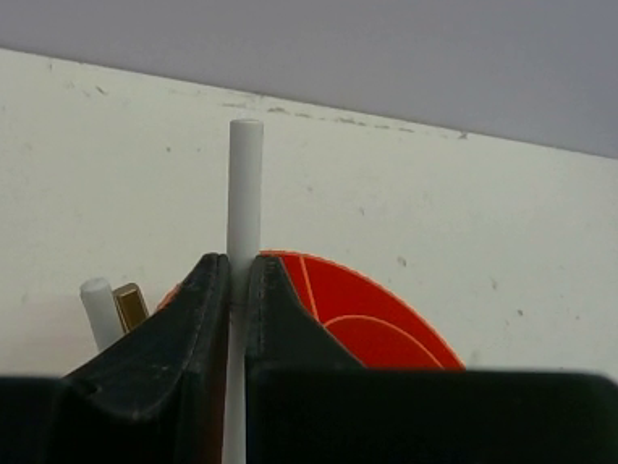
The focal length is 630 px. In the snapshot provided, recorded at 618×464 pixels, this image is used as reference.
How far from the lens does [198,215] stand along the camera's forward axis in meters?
0.375

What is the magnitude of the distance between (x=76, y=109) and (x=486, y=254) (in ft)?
1.087

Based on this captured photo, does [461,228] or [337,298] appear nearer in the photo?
[337,298]

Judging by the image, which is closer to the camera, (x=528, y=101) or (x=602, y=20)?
(x=602, y=20)

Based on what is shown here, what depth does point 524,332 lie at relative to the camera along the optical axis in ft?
1.565

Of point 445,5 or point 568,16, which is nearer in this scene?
point 445,5

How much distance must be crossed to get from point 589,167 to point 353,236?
0.454 m

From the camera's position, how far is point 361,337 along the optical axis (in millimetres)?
214

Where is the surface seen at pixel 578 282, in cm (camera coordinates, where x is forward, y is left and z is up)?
(57.1, -23.4, -4.3)

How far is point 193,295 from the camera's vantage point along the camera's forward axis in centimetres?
11.4

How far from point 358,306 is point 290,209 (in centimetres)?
17.2

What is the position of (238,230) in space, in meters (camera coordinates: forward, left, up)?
(0.148, 0.017, 0.000)

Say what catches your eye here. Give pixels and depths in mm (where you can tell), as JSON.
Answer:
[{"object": "tub", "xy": [380, 309]}, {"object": "thin pale stick", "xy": [245, 185], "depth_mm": 147}]

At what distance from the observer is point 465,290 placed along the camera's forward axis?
1.549 ft

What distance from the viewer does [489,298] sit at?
0.483 meters

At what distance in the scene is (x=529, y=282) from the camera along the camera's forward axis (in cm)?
52.8

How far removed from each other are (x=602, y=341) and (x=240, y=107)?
1.128 ft

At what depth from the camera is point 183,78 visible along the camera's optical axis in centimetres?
45.4
